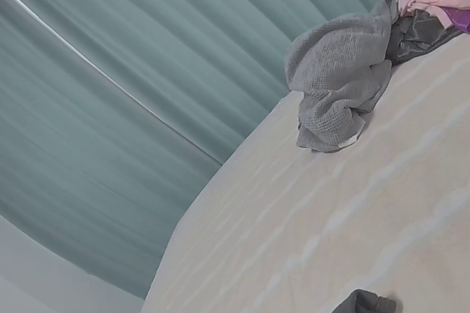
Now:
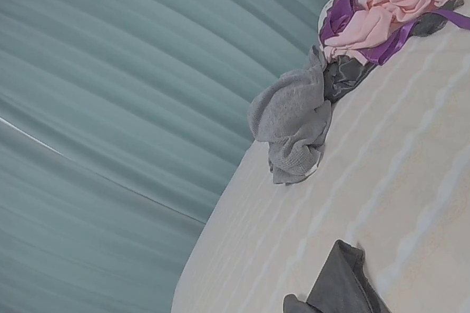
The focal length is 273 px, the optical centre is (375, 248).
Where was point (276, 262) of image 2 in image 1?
[274, 252]
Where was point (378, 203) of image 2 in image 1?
[443, 231]
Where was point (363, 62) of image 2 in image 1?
[446, 25]
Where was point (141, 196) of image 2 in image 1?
[162, 122]
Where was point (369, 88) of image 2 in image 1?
[449, 56]
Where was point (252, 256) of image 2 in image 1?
[250, 228]
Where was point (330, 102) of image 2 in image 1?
[392, 63]
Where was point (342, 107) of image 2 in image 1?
[406, 71]
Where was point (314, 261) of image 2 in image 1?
[321, 284]
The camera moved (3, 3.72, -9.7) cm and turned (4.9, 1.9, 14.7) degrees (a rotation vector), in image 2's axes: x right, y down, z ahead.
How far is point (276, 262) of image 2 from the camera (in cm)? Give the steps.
Same point in image 1: (274, 252)
Lens distortion: small
Without the rotation = (274, 252) rotated by (-4.9, -1.9, -14.7) degrees = (270, 303)
Shift in y = 303 - 262 = 41 px
Pixels from centre = 303 - 248 = 55 px
Depth = (focal length * move down - pixels from centre * move ahead) / shift = (273 * 3.72 - 55 * (-9.7)) / 41 = (1015.56 - (-533.5)) / 41 = 1549.06 / 41 = 37.8 cm
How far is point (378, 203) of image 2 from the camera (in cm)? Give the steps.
Same point in image 1: (443, 231)
Lens distortion: small
Without the rotation = (443, 231) rotated by (-4.9, -1.9, -14.7) degrees = (430, 239)
Shift in x = 430 - 378 = 52 px
Pixels from centre = 430 - 375 = 55 px
Depth = (focal length * move right - pixels from centre * move ahead) / shift = (273 * 3 - 55 * (-9.7)) / 52 = (819 - (-533.5)) / 52 = 1352.5 / 52 = 26.0 cm
